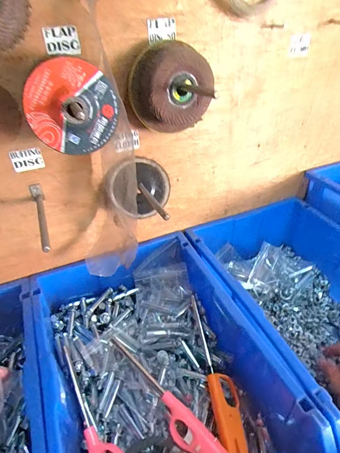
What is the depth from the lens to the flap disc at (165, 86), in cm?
41.3
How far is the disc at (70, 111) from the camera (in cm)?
32.7
